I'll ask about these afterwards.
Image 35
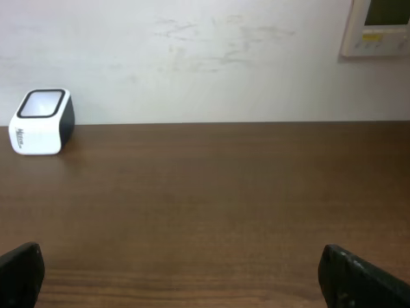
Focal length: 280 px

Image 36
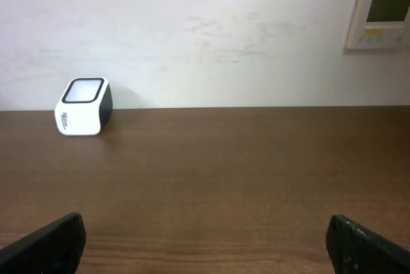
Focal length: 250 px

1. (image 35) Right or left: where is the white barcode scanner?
left
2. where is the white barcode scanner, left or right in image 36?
left
